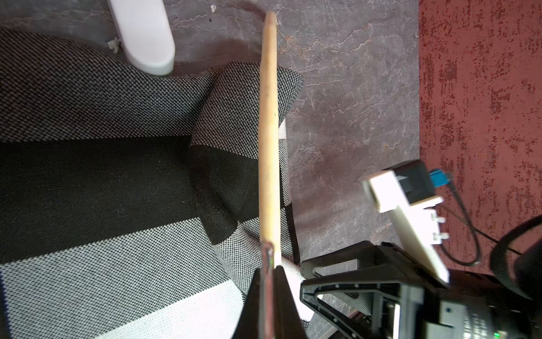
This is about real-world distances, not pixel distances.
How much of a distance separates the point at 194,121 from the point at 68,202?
108mm

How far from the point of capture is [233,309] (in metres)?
0.21

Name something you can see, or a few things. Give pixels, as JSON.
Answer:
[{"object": "wooden bar", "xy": [268, 132]}]

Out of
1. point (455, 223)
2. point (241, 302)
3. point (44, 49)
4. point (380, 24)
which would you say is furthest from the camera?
point (455, 223)

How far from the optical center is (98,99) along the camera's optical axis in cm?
14.1

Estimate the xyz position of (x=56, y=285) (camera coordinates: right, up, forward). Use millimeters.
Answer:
(-155, -80, 138)

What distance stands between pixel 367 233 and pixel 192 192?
0.31 metres

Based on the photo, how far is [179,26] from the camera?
0.18m

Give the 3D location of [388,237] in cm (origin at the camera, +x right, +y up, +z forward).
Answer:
(24.5, -13.4, 38.8)

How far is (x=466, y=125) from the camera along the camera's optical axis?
0.41 metres

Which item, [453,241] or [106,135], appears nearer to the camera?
[106,135]

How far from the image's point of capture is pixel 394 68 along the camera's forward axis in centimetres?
36.5

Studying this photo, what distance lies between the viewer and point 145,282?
167mm

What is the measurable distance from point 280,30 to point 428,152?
478 millimetres

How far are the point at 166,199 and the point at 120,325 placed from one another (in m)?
0.10

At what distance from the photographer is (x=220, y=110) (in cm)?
17.0

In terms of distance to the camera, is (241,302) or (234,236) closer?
(234,236)

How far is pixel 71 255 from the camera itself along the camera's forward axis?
0.14 m
